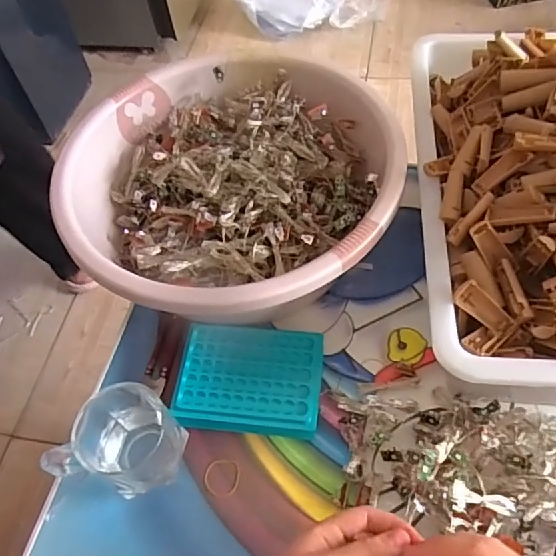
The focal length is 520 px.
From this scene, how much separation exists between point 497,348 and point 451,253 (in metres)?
0.09

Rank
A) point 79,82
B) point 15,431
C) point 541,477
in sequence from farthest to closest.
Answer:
point 79,82 → point 15,431 → point 541,477

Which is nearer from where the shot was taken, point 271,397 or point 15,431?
point 271,397

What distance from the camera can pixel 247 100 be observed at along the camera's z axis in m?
0.57

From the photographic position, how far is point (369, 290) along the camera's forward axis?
55.2 centimetres

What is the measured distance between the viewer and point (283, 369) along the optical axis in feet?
1.57

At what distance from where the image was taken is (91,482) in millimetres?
458

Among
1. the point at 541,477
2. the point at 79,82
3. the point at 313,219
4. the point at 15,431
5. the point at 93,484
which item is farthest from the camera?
the point at 79,82

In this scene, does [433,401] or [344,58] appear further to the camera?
[344,58]

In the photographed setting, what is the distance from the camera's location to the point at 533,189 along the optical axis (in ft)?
1.33

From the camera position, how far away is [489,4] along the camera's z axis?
69.11 inches

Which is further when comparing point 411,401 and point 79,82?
point 79,82

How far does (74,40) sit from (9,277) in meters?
0.96

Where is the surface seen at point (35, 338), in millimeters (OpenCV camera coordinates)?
(-535, 133, 1153)

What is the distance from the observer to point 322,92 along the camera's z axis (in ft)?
1.90

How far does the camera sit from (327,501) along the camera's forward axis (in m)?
0.44

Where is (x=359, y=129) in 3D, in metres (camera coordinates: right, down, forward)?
(0.087, -0.160, 0.564)

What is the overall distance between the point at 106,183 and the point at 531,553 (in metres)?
0.52

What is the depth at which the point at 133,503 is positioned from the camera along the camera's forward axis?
449mm

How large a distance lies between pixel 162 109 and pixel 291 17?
130.4 centimetres

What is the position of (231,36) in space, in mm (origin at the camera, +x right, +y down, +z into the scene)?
(-155, -811, 1765)

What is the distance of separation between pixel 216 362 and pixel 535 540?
11.87 inches

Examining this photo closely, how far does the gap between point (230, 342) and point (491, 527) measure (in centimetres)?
26.6
